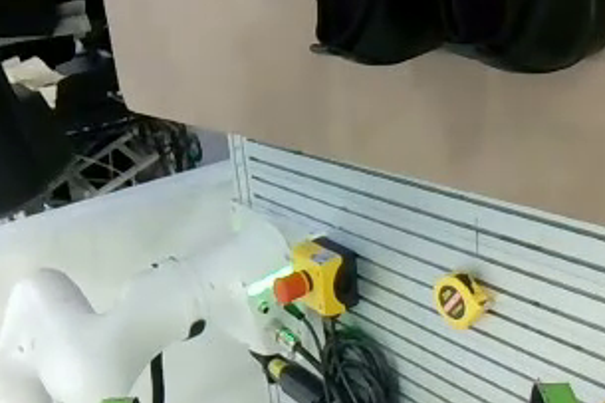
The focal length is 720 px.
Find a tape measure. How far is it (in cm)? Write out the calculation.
Location: (465, 300)
Endpoints: (441, 279), (479, 317)
Size in pixels = √((479 - 441)² + (317 - 279)²) = 54 px
True size ≈ 5.9 cm
Depth = focal length × true size / size in pixels = 720 × 5.9 / 54 = 78.7 cm
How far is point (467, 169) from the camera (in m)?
0.528
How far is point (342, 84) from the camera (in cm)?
62.2
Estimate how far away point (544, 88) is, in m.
0.445
